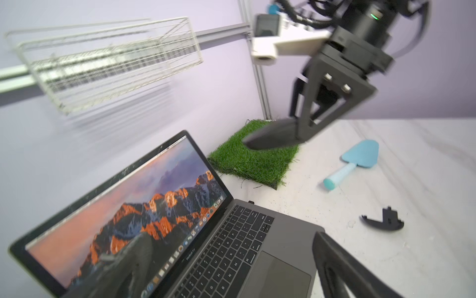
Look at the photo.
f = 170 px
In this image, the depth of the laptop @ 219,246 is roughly 33.2 centimetres.
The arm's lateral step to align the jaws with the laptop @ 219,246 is 3.1 centimetres to the left.
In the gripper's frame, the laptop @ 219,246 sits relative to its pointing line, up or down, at 22.7 centimetres down.
